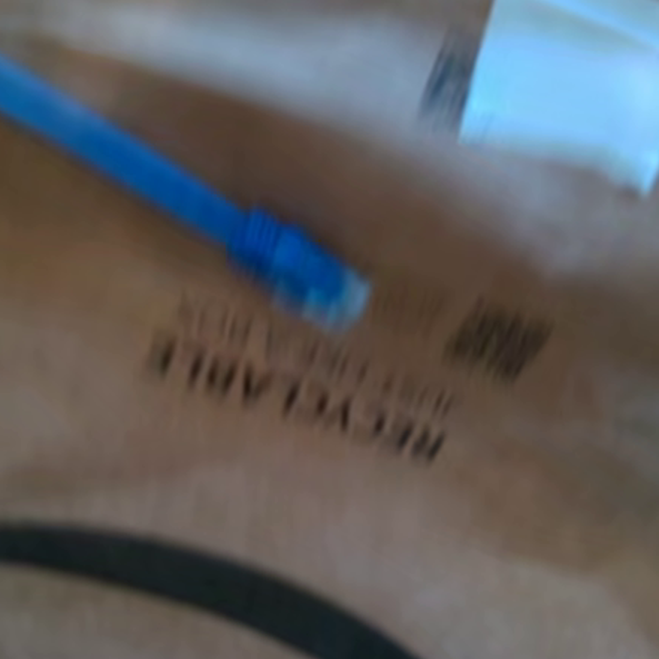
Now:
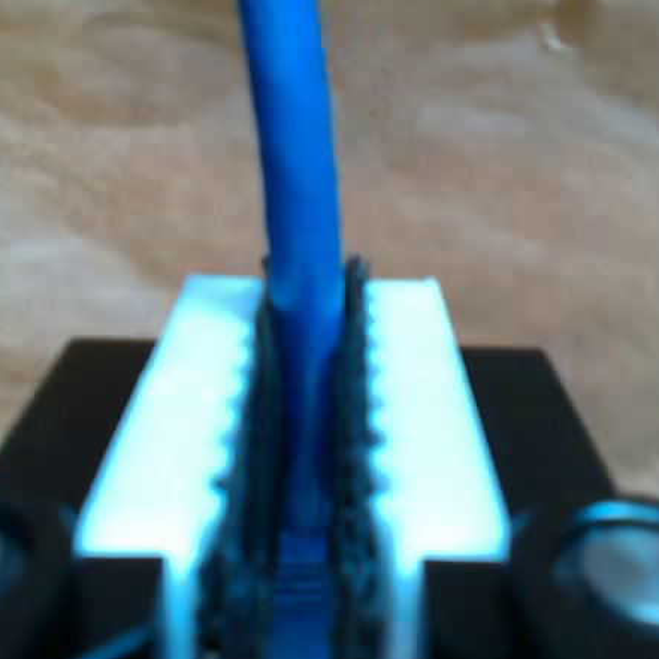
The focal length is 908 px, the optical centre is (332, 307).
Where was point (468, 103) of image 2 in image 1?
out of view
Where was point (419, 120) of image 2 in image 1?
out of view
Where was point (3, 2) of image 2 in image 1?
out of view
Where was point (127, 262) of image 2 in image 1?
out of view
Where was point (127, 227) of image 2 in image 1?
out of view
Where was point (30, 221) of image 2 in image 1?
out of view
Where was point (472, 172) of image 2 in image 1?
out of view
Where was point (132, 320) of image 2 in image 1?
out of view
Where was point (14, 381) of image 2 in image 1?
out of view
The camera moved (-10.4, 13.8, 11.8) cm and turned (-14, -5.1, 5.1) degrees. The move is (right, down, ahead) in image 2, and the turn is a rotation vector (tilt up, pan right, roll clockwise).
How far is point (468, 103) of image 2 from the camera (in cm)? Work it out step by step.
Same point in image 1: out of view, so can't triangulate
Depth by eye ≈ 24.4 cm
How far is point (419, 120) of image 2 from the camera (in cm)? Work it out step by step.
Same point in image 1: out of view, so can't triangulate
Depth by eye ≈ 24.7 cm
